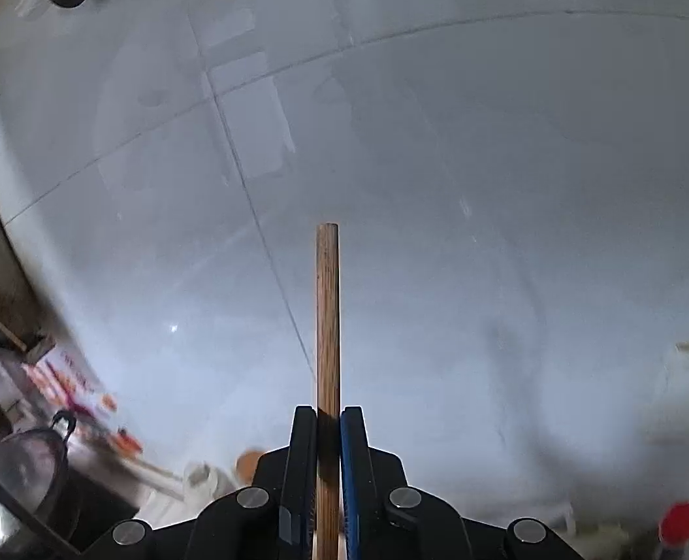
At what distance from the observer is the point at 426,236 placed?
225 millimetres

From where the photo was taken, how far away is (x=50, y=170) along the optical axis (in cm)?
32.5

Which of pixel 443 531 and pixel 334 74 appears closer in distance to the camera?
pixel 443 531

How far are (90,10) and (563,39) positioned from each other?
0.324m

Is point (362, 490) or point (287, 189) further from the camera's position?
point (287, 189)

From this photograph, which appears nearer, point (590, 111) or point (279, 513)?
point (279, 513)

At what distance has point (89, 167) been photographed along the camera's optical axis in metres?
0.300

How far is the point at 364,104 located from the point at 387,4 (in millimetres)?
57

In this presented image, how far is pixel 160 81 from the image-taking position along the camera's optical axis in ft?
0.770

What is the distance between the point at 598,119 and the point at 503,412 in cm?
20.3

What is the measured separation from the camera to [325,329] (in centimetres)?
12.4

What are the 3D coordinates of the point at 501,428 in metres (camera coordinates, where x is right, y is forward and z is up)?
(0.118, 0.270, -0.108)

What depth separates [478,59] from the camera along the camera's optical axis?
0.168 meters

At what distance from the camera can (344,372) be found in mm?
301

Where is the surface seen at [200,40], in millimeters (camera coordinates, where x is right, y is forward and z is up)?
(-87, 211, 152)

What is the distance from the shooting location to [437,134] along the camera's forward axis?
0.640ft

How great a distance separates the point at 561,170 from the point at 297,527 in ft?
0.630

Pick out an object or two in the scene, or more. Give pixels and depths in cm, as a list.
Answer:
- light wooden chopstick (327,315): 12.5 cm
